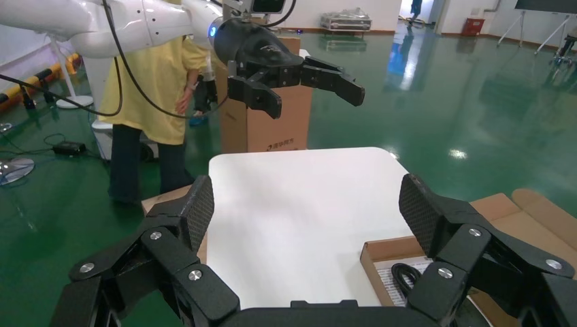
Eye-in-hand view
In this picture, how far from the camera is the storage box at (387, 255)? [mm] 550 millimetres.
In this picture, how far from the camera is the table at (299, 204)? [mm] 705 millimetres.
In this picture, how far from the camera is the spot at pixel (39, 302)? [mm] 1241 millimetres.
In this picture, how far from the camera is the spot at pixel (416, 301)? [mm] 72 millimetres.
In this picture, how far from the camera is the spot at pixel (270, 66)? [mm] 361 millimetres.
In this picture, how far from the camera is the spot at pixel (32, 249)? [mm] 1467 millimetres.
